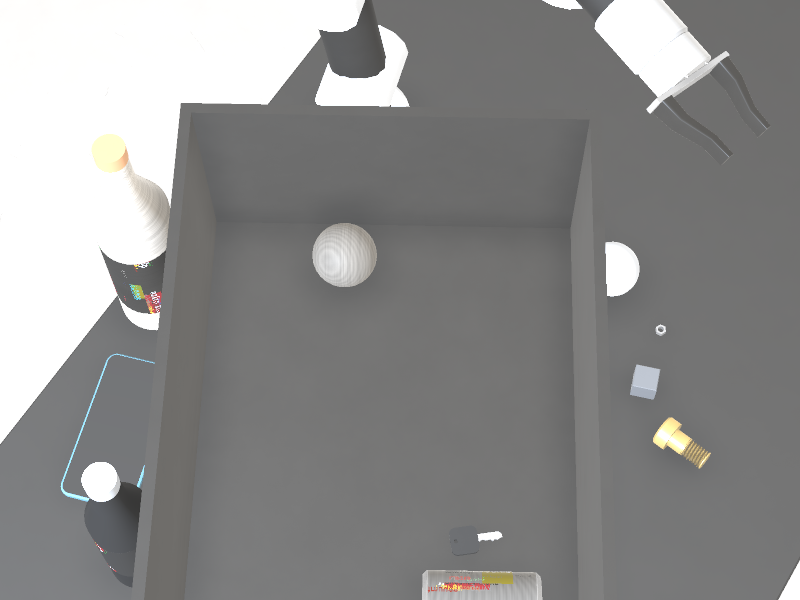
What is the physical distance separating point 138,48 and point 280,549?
1.260 metres

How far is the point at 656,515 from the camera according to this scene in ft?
5.229

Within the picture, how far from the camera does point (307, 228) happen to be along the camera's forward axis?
1.734m

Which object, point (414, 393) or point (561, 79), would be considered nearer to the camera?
point (414, 393)

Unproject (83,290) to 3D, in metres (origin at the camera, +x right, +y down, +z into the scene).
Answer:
(-0.473, -0.014, 2.427)

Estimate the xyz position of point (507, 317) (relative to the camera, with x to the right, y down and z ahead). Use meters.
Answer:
(0.112, 0.018, 1.685)

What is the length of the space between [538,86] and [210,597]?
2.207 feet

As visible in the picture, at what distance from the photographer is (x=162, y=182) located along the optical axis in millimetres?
2507

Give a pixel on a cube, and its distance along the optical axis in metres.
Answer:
[645,382], 1.629 metres

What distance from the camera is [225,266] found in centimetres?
171.5

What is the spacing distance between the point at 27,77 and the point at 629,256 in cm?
128.8

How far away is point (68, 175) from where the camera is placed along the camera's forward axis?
2.514 meters

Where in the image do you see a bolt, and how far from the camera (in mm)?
(680,442), 1600 mm

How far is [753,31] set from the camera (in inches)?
72.51

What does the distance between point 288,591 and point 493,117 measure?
1.622ft

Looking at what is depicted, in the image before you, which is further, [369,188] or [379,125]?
[369,188]

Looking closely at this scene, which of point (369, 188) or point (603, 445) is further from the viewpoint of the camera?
point (369, 188)

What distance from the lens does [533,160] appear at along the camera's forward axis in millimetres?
1606

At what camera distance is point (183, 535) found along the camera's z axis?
5.072 feet
